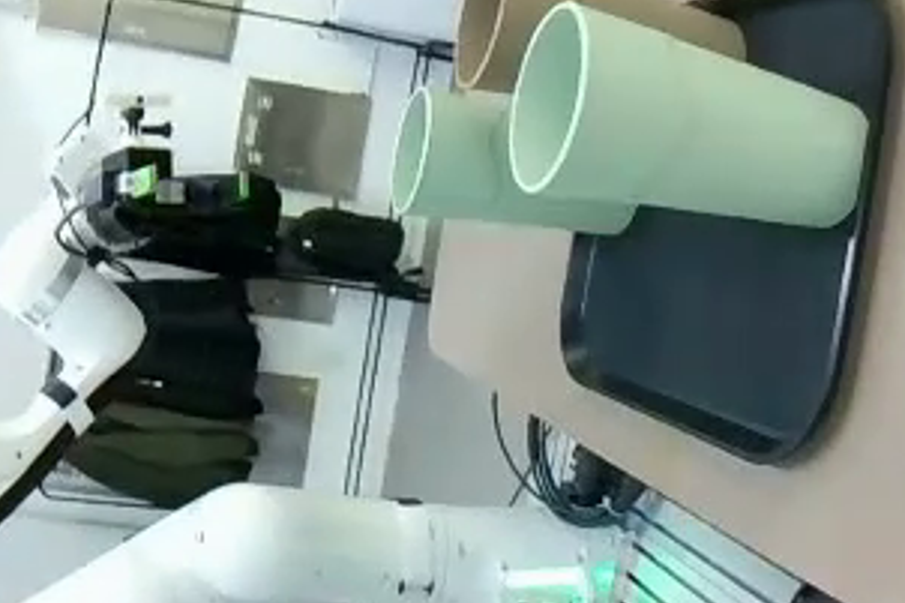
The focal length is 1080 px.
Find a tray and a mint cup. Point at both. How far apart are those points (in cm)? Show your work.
Tray: at (714, 325), depth ≈ 62.2 cm
Mint cup: at (627, 115), depth ≈ 44.1 cm
Difference in the image plane ≈ 10.6 cm
Depth difference = 62.2 - 44.1 = 18.1 cm
Distance = sqrt(difference in the image plane^2 + depth difference^2) = sqrt(10.6^2 + 18.1^2) = 21.0 cm
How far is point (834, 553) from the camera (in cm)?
49.3
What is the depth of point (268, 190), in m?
4.070
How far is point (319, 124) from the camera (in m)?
4.304
